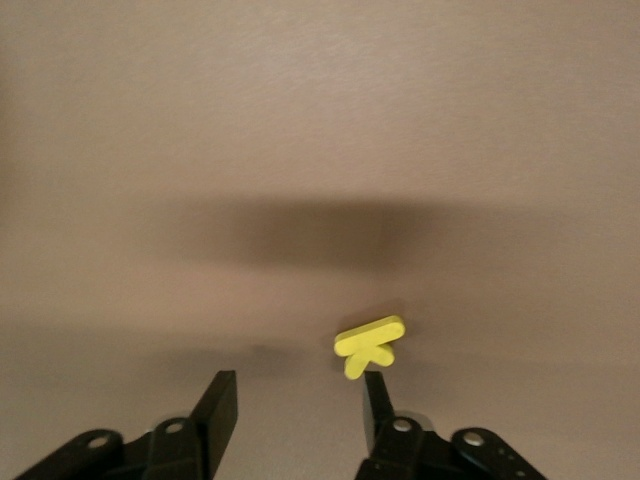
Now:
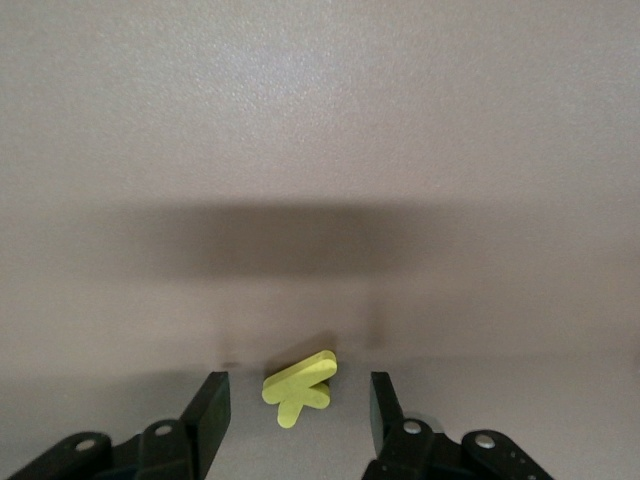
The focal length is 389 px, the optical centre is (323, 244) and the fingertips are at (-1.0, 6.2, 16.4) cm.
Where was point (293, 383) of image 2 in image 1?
[362, 340]
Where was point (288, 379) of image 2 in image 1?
[358, 336]
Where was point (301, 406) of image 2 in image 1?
[367, 361]
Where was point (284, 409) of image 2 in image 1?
[352, 362]
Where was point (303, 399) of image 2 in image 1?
[370, 355]
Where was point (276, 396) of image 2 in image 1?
[346, 349]
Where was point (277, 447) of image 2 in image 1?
[342, 395]
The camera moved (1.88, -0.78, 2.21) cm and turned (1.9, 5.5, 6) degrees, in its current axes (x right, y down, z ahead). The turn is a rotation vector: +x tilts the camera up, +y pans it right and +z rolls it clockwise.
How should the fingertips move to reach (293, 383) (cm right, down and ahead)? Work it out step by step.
Same point in image 1: (362, 340)
Lens distortion: small
Corrected for the turn = (362, 340) rotated by (-1.9, -5.5, -6) degrees = (335, 350)
Disparity in x = 335 - 293 = 42 px
Pixels from centre = 335 - 323 = 12 px
Depth = (focal length × move right - pixels from centre × move ahead) / disparity = (389 × 1.88 - 12 × 2.21) / 42 = (731.32 - 26.52) / 42 = 704.8 / 42 = 16.8 cm
Right of the camera = (x - centre x) × depth / focal length = (293 - 323) × 16.8 / 389 = -1.3 cm
Down from the camera = (y - centre y) × depth / focal length = (383 - 244) × 16.8 / 389 = 6.0 cm
Offset = (right, down, depth) - fingertips = (-1.3, 6.0, 16.8) - (-1.0, 6.2, 16.4) = (-0.3, -0.2, 0.4) cm
Is that point where the fingertips would close? yes
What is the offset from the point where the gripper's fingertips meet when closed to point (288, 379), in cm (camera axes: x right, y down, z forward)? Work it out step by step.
Same point in image 1: (358, 336)
Lens distortion: small
Corrected for the turn = (358, 336) rotated by (-1.9, -5.5, -6) degrees = (331, 347)
Disparity in x = 331 - 288 = 43 px
Pixels from centre = 331 - 323 = 8 px
Depth = (focal length × move right - pixels from centre × move ahead) / disparity = (389 × 1.88 - 8 × 2.21) / 43 = (731.32 - 17.68) / 43 = 713.64 / 43 = 16.6 cm
Right of the camera = (x - centre x) × depth / focal length = (288 - 323) × 16.6 / 389 = -1.5 cm
Down from the camera = (y - centre y) × depth / focal length = (379 - 244) × 16.6 / 389 = 5.8 cm
Offset = (right, down, depth) - fingertips = (-1.5, 5.8, 16.6) - (-1.0, 6.2, 16.4) = (-0.5, -0.4, 0.2) cm
Is that point where the fingertips would close? yes
